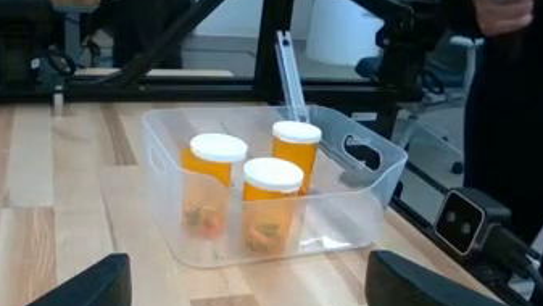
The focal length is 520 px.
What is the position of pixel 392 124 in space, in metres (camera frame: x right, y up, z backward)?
(0.202, 0.046, -0.926)

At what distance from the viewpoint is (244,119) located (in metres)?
0.675

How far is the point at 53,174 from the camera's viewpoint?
0.499 m

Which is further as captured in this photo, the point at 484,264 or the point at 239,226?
the point at 484,264

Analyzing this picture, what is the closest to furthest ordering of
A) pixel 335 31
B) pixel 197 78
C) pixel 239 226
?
pixel 239 226, pixel 197 78, pixel 335 31

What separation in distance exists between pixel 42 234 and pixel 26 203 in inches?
2.23

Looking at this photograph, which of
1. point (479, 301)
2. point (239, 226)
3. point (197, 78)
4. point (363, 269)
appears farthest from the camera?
point (197, 78)

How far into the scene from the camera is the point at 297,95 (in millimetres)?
743

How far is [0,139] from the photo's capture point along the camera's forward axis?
557mm

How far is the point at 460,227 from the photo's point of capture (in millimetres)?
452

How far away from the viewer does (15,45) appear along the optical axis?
65.2 centimetres

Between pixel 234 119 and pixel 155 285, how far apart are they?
0.336 meters

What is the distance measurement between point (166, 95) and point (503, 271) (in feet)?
1.669

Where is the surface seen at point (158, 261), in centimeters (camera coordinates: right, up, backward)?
(-8.8, -8.4, -39.4)

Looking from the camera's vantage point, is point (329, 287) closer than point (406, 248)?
Yes

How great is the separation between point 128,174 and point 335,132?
21.5 cm

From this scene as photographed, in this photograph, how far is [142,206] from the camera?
0.467m

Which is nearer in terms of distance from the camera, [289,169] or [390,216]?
[289,169]

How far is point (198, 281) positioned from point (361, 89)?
588 mm

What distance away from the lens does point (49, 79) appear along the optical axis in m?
0.696

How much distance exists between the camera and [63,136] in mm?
592

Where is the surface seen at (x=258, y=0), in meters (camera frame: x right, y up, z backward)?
(-0.023, 0.234, -0.823)

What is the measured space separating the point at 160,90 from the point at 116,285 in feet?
2.278
